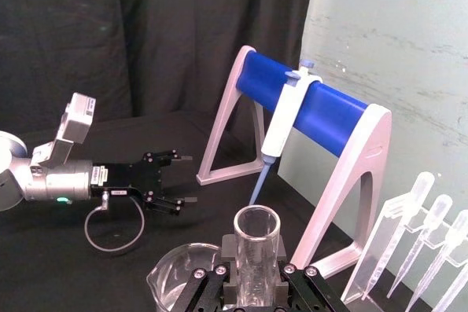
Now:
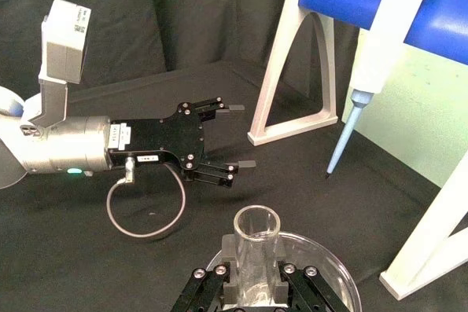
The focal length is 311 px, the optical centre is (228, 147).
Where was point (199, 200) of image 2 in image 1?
[153, 225]
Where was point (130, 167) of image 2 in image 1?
[106, 198]
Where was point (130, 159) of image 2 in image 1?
[105, 192]
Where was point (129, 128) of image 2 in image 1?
[106, 170]
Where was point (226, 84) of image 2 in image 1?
[183, 132]
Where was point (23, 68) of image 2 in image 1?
[6, 107]
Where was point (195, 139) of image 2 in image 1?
[154, 180]
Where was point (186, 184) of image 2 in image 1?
[146, 212]
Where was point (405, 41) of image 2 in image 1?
[294, 126]
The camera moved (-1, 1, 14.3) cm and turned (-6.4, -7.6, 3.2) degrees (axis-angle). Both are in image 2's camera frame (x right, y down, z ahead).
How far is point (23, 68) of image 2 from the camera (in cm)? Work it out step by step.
Same point in image 1: (6, 107)
Lens distortion: small
With the camera's turn undone = (6, 107) rotated by (6.4, 7.6, -3.2) degrees = (57, 86)
Parallax in x = 57 - 23 = 34 px
Pixels from centre = 57 - 228 = -171 px
Depth = (focal length * move right - pixels from centre * move ahead) / parallax = (311 * (-1) - (-171) * 14.3) / 34 = (-311 - (-2445.3)) / 34 = 2134.3 / 34 = 62.8 cm
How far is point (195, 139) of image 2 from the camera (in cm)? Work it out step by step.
Same point in image 1: (154, 180)
Lens distortion: small
With the camera's turn undone = (154, 180) rotated by (6.4, 7.6, -3.2) degrees = (198, 148)
Parallax in y = 148 - 139 = 9 px, too small to triangulate
Depth by eye: about 32.5 cm
